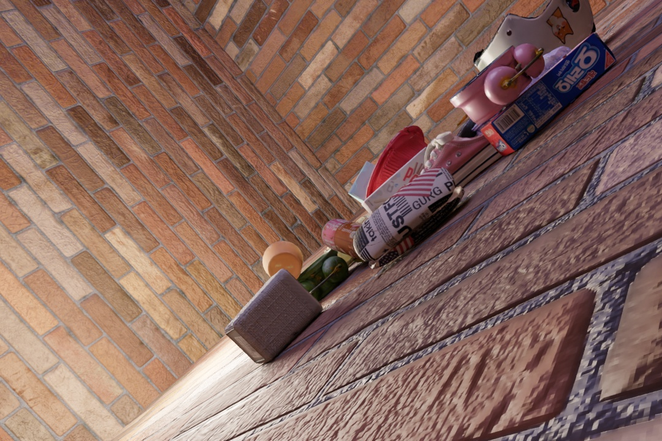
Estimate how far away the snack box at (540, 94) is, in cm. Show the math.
Edge pixels: (492, 144), (607, 45)
Real size ≈ 22.0 cm
Size in the image = √((607 − 492)² + (144 − 45)²) = 152 px
Focal length ≈ 560 px
Distance from the camera = focal length × real size / size in the image = 560 × 22.0 / 152 = 81.1 cm
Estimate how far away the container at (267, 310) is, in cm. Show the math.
Edge pixels: (303, 287), (242, 350)
Real size ≈ 13.4 cm
Size in the image = √((303 − 242)² + (350 − 287)²) = 88 px
Distance from the camera = focal length × real size / size in the image = 560 × 13.4 / 88 = 85.3 cm
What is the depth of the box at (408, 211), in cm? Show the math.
Edge pixels: (359, 258), (453, 177)
Real size ≈ 16.4 cm
Size in the image = √((453 − 359)² + (258 − 177)²) = 124 px
Distance from the camera = focal length × real size / size in the image = 560 × 16.4 / 124 = 74.1 cm
